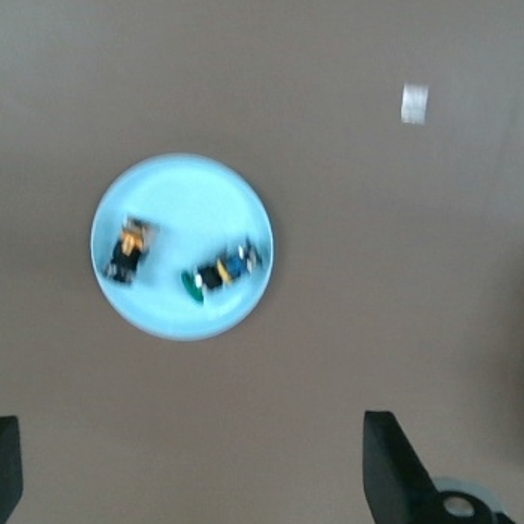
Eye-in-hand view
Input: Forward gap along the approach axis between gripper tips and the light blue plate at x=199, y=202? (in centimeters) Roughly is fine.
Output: 43 centimetres
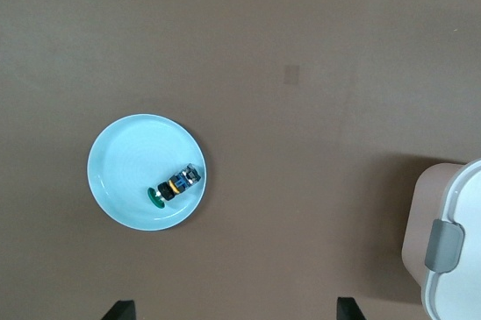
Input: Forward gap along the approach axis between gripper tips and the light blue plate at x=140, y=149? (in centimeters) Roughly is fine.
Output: 38 centimetres
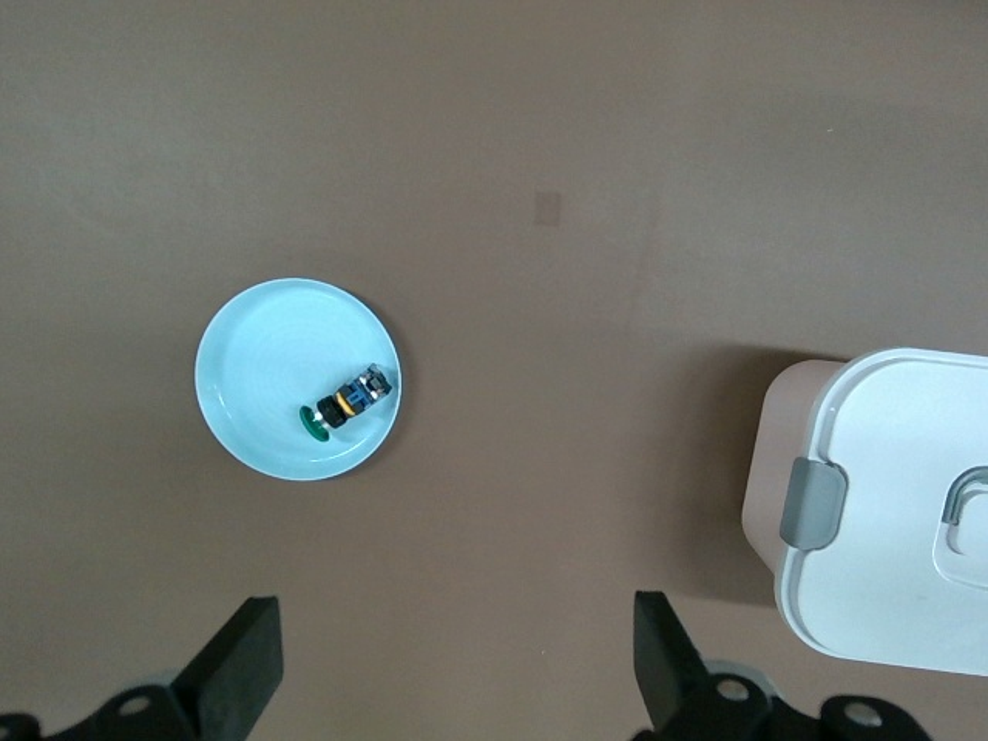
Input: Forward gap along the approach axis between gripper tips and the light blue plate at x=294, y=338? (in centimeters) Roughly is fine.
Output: 39 centimetres
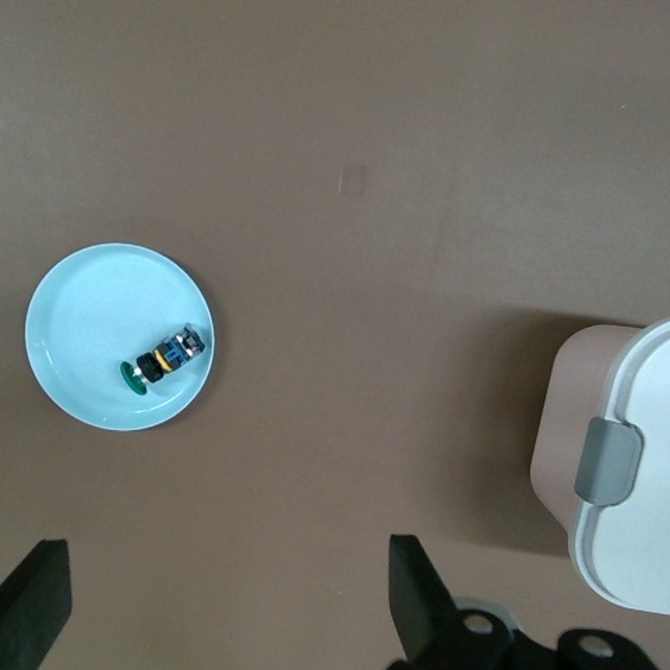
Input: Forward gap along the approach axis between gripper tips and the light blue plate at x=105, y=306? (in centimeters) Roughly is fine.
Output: 38 centimetres
